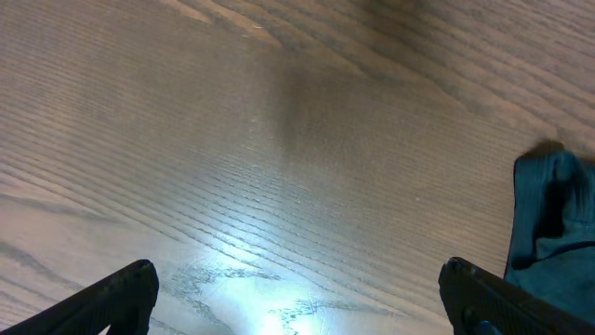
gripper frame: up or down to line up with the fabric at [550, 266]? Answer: down
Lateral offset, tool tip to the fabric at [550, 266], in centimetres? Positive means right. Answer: 21.2
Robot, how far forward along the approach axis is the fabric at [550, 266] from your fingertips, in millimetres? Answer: 120
